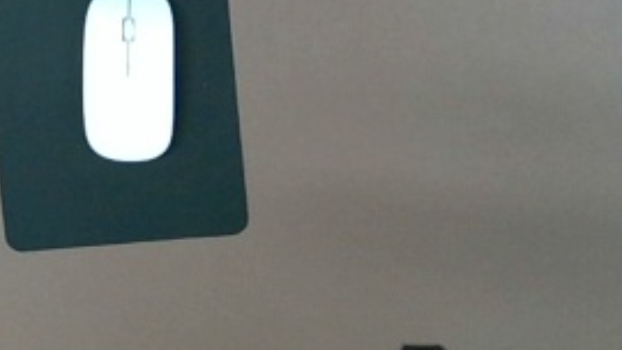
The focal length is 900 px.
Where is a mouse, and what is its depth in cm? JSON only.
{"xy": [130, 19], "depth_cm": 57.0}
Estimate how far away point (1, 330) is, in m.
0.604
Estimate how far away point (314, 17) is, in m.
0.587
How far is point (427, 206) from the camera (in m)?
0.593
